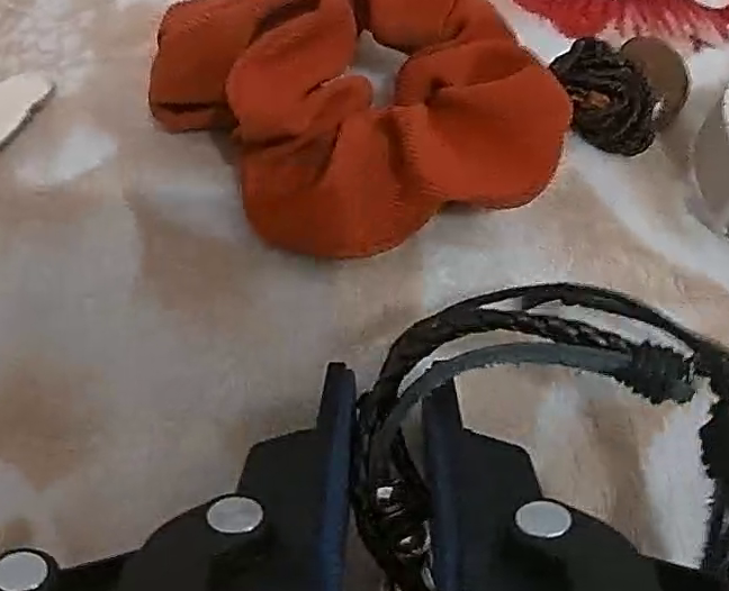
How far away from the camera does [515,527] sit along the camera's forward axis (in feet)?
0.253

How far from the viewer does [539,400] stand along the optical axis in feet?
0.440

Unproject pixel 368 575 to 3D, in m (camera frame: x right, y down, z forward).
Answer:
(0.000, 0.048, 0.112)

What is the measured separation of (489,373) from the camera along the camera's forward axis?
137mm

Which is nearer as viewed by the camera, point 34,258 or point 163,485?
point 163,485

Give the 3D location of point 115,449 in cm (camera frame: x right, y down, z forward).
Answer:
(-4.7, 3.0, 12.5)

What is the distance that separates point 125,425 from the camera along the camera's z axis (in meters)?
0.128

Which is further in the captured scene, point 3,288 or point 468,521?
point 3,288

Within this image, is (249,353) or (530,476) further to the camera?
(249,353)

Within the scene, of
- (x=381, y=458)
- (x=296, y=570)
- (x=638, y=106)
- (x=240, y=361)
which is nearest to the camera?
(x=296, y=570)

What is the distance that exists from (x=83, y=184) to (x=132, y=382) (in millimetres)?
56

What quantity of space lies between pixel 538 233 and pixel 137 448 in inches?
3.91

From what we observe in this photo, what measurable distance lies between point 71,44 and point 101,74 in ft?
0.069

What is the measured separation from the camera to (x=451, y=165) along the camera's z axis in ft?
0.458

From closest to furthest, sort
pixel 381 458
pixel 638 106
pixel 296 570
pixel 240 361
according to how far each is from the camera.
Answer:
pixel 296 570
pixel 381 458
pixel 240 361
pixel 638 106

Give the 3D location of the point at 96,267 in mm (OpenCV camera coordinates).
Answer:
(-60, -5, 147)

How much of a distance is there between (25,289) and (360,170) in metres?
0.079

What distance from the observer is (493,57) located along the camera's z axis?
0.147 meters

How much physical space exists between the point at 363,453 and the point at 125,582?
49 millimetres

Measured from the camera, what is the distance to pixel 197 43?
0.143 meters

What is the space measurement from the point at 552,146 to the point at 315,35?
5.6cm

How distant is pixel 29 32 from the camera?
19.1cm

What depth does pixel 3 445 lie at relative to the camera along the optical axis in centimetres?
12.3
